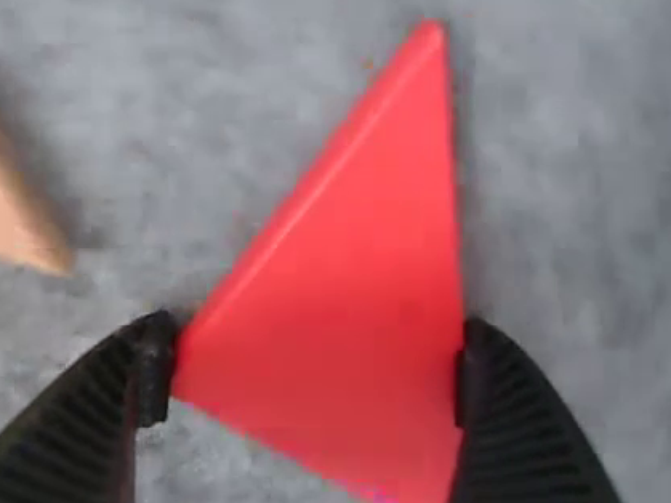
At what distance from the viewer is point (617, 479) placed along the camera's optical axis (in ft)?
0.443

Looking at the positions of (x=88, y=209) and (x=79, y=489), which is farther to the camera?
(x=88, y=209)

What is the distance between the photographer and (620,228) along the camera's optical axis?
11.2 centimetres

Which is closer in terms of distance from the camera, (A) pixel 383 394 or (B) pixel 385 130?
(B) pixel 385 130

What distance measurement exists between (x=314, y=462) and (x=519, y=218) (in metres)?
0.052

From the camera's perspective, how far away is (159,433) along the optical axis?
12.5 cm

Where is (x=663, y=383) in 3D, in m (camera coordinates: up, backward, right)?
(-0.022, -0.126, 0.054)

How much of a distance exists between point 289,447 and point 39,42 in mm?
73

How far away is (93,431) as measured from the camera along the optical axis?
3.65 inches

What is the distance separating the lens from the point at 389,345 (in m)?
0.112

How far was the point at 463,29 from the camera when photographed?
0.096m

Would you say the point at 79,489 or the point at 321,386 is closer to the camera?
the point at 79,489

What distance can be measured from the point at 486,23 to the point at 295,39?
0.025 m

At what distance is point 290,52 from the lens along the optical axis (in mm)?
96

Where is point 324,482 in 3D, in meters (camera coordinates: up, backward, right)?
(-0.042, -0.133, -0.002)

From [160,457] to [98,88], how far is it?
6.6 centimetres

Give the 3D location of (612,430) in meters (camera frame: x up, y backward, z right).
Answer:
(-0.031, -0.130, 0.047)

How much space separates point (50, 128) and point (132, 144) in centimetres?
1.2

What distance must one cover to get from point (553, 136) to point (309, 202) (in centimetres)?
3.6

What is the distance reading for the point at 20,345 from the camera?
0.115 m

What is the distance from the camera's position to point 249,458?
129 mm
